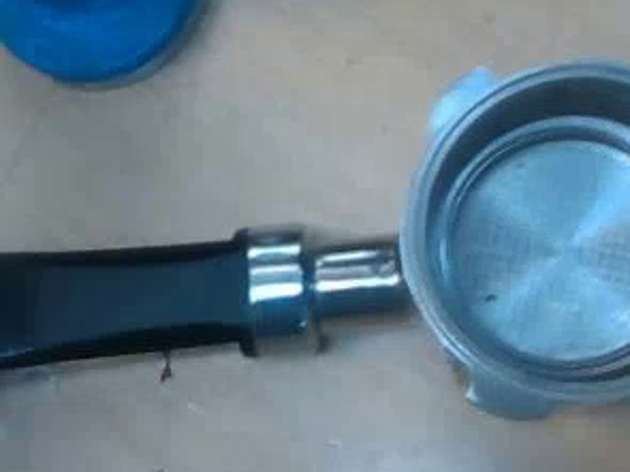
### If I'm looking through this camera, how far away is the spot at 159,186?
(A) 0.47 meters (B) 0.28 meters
(B) 0.28 meters

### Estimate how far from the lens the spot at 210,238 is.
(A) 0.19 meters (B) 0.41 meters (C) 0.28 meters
(C) 0.28 meters

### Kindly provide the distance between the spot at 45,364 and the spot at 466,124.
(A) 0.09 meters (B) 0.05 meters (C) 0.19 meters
(A) 0.09 meters

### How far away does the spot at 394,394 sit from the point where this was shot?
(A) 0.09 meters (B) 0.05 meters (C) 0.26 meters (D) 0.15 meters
(C) 0.26 meters

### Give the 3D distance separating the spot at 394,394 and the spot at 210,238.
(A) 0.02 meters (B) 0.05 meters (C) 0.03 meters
(B) 0.05 meters

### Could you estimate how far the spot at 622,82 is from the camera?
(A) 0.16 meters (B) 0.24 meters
(B) 0.24 meters

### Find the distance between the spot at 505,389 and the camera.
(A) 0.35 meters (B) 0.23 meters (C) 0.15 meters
(B) 0.23 meters

